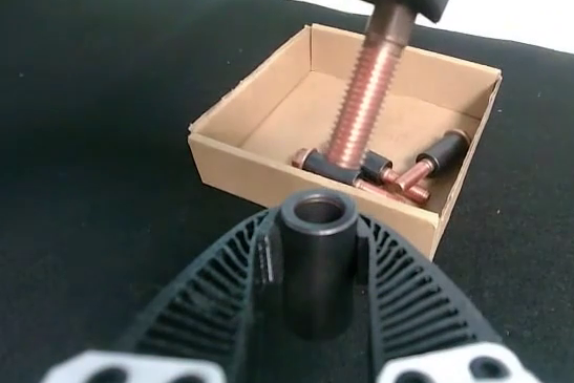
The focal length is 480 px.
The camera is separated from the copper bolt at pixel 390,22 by 0.115m.
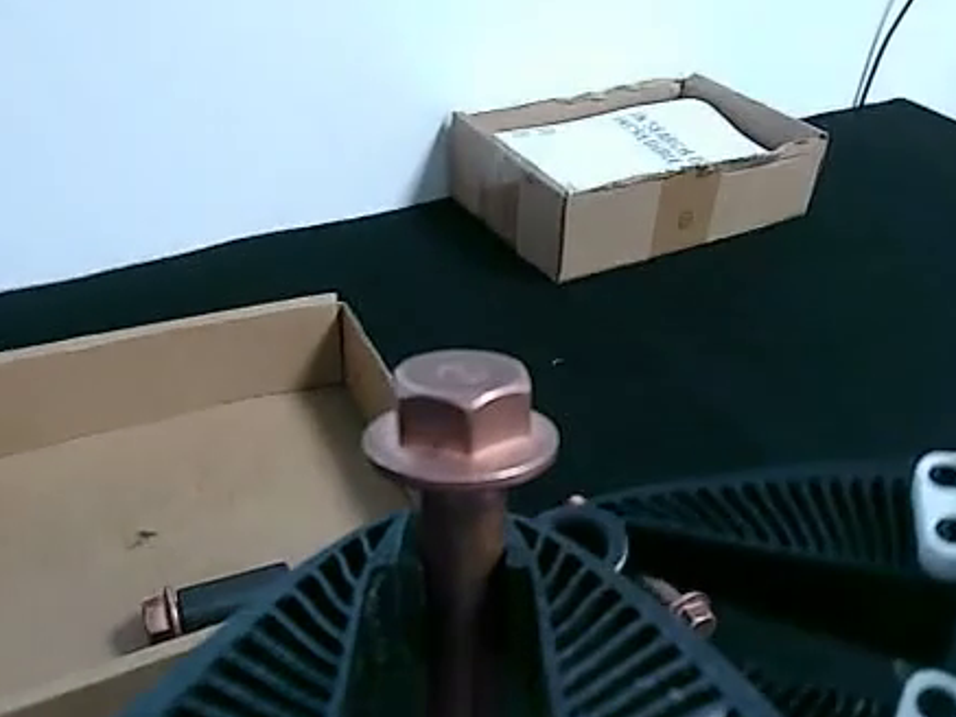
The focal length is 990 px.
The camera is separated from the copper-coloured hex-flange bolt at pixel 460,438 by 0.108m.
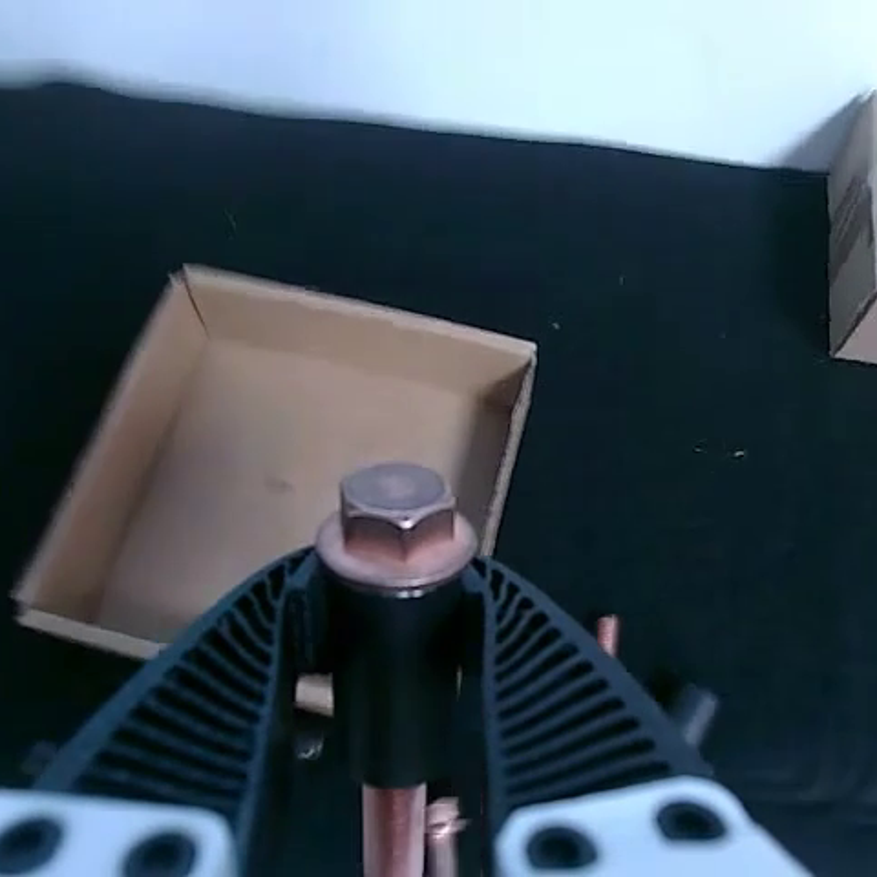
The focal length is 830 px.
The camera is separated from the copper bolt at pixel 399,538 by 0.111m.
